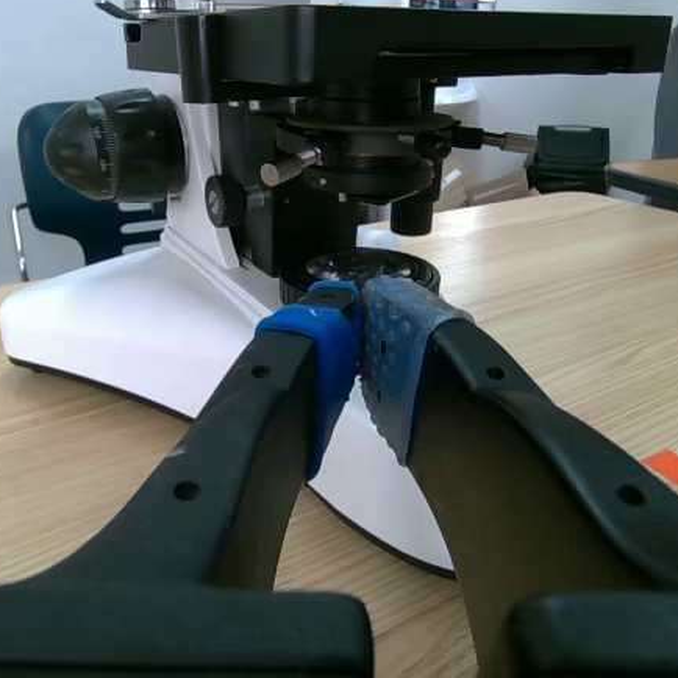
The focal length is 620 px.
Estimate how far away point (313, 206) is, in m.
0.260
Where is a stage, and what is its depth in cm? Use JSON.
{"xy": [427, 46], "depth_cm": 14.7}
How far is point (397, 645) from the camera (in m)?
0.188
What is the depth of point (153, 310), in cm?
28.4
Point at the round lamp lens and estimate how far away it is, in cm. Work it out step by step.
Pixel: (378, 261)
Opposite edges: (306, 267), (413, 267)
Size in the image = 413 - 306 = 107 px
Actual size: about 4.3 cm
Depth = focal length * actual size / size in the image = 620 * 4.3 / 107 = 24.9 cm
